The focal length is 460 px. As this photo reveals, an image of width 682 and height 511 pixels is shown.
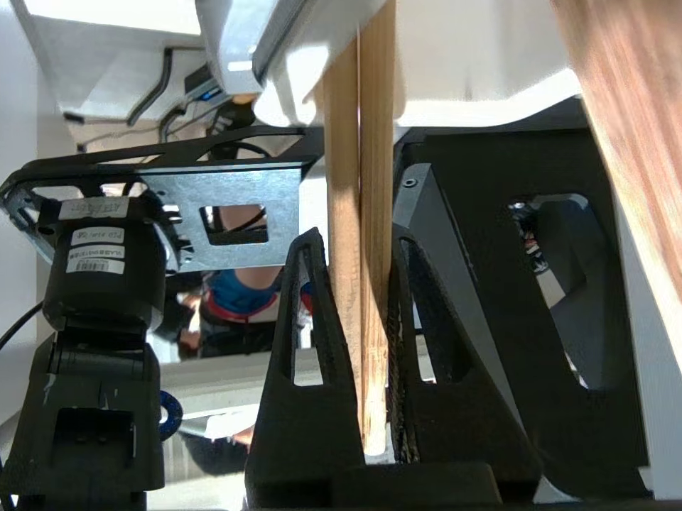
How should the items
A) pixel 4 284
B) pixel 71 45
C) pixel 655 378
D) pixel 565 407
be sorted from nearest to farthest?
1. pixel 655 378
2. pixel 565 407
3. pixel 4 284
4. pixel 71 45

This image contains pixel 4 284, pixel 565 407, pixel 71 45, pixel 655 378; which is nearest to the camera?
pixel 655 378

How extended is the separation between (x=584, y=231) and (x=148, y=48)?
104.4cm

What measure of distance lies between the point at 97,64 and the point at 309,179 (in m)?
1.024

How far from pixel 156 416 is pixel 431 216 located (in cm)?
25.2

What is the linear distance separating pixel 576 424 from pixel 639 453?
0.037 meters

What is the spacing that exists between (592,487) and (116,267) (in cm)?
32.7

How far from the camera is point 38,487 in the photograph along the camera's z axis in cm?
27.3

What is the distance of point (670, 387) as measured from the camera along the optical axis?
0.164 metres

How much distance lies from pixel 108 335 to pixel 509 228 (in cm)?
29.6

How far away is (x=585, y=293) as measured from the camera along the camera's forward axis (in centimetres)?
36.3

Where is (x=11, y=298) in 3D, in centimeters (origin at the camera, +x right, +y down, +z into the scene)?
(-50.4, 6.5, 66.3)

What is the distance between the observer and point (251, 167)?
13.15 inches

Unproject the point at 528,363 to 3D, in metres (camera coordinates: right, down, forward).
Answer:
(0.110, 0.064, 0.276)

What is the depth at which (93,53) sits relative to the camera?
1038 millimetres

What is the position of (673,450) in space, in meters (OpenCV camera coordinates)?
(0.116, 0.068, 0.165)

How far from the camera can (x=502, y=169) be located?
13.80 inches

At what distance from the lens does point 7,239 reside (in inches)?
26.35

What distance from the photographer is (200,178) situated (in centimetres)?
33.5

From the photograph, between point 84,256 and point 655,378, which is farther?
point 84,256

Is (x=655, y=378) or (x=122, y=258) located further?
(x=122, y=258)

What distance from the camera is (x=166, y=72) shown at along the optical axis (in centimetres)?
115.4

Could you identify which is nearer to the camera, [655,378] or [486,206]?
[655,378]
